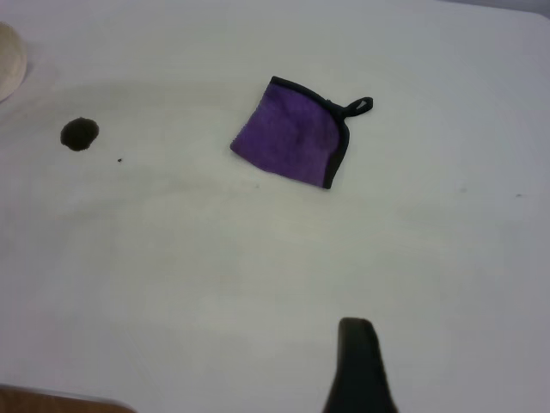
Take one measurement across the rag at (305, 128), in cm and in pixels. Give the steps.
True size ≈ 11.5 cm
Endpoints: (258, 103), (347, 150)
Apparent size = √((347 - 258)² + (150 - 103)²) = 101 px
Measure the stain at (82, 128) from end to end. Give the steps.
True size ≈ 4.3 cm
Endpoints: (68, 147), (90, 118)
Apparent size = √((90 - 68)² + (147 - 118)²) = 36 px
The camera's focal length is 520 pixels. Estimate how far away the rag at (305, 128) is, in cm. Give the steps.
Depth = focal length · true size / apparent size = 520 · 11.5 / 101 = 59.2 cm
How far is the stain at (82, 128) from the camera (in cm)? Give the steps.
Depth = focal length · true size / apparent size = 520 · 4.3 / 36 = 62.1 cm
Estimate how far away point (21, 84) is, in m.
0.622
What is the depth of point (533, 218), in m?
0.549
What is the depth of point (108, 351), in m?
0.468
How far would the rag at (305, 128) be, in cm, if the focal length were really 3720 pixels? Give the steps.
Depth = focal length · true size / apparent size = 3720 · 11.5 / 101 = 423.6 cm
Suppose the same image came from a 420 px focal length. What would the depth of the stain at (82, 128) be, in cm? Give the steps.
Depth = focal length · true size / apparent size = 420 · 4.3 / 36 = 50.2 cm
